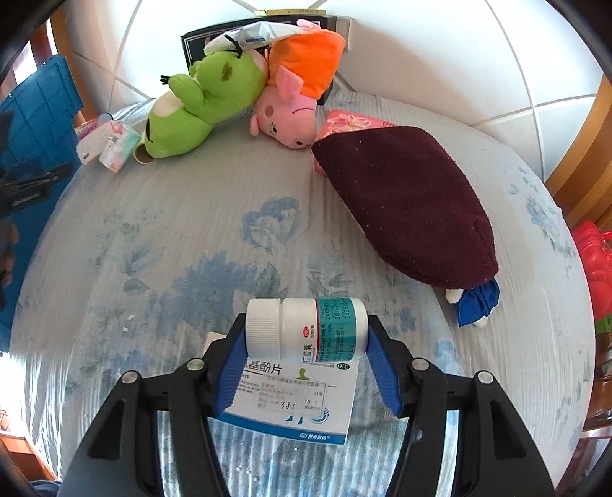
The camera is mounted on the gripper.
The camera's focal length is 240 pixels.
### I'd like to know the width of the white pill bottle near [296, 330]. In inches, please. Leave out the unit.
1.3

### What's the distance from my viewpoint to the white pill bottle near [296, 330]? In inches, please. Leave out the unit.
4.1

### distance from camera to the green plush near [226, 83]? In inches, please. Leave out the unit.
8.1

